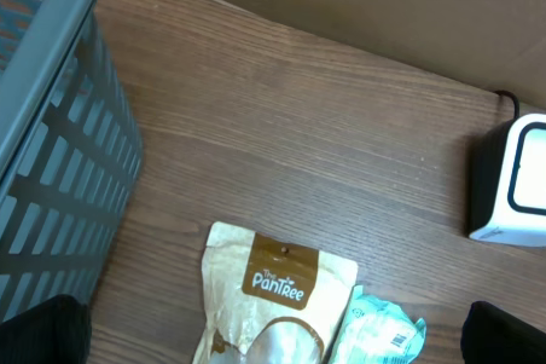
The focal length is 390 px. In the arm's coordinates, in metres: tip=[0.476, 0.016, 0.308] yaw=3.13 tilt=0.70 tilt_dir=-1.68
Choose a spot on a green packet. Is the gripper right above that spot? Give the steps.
Green packet: at (381, 340)
Where the gripper would land: (245, 288)
Offset right in the picture ≈ 0.131 m
Offset up in the picture ≈ -0.047 m
Picture right, in the arm's axes = (cos(yaw), sin(yaw)) = (cos(3.13), sin(3.13)) = (-1.000, 0.012)
Picture up, in the arm's axes = (-sin(yaw), cos(yaw)) = (-0.012, -1.000)
Move = offset right × picture right + offset up × picture up = 0.131 × (-1.000, 0.012) + (-0.047) × (-0.012, -1.000) = (-0.130, 0.049) m
Target = tip + move = (0.476, 0.016) + (-0.130, 0.049) = (0.346, 0.065) m
Length of the move = √((-0.130)² + 0.049²) = 0.139 m
Lined up (within 0.02 m)? 0.139 ≥ 0.02, so no
